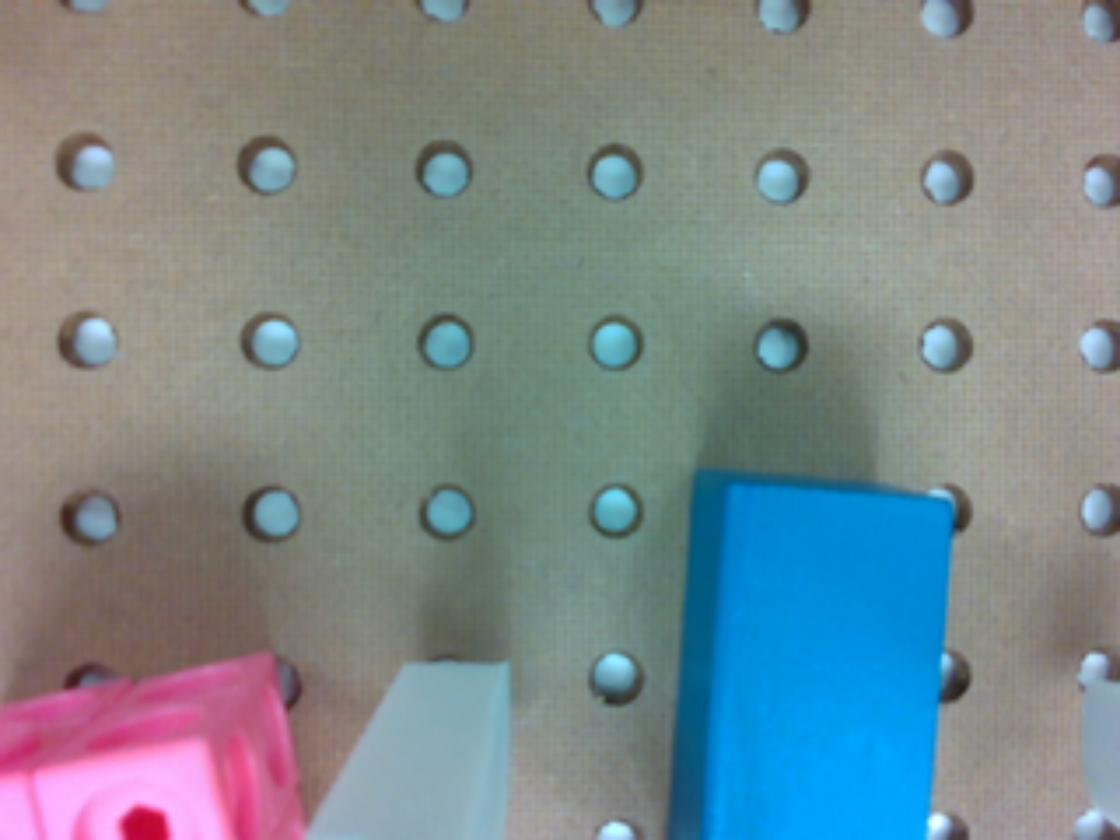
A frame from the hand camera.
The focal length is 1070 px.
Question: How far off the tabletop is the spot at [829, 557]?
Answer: 1.2 inches

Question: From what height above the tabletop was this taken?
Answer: 6.2 inches

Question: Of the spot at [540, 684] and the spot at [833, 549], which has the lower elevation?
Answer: the spot at [540, 684]

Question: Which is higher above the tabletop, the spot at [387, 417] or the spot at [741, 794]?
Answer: the spot at [741, 794]

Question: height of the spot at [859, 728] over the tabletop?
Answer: 1.2 inches

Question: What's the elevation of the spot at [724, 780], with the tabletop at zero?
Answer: 1.2 inches

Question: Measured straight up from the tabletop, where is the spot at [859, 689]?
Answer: 1.2 inches

